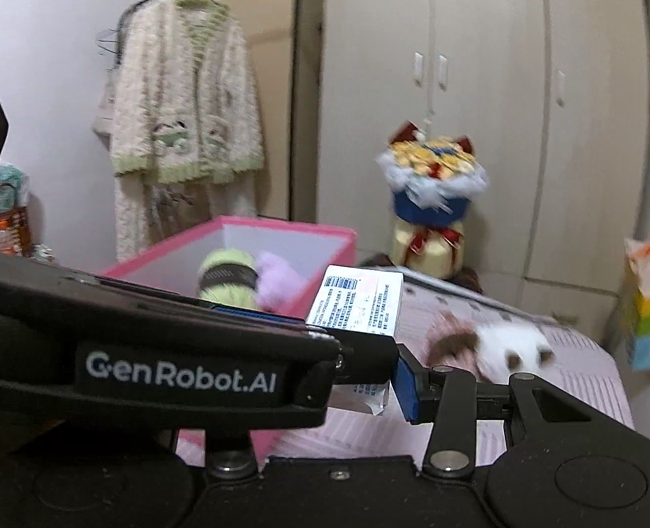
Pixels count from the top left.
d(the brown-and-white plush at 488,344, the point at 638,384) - 74 cm
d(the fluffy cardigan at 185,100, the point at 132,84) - 19 cm
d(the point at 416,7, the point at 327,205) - 71 cm
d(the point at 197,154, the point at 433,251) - 78 cm
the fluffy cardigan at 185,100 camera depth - 103 cm
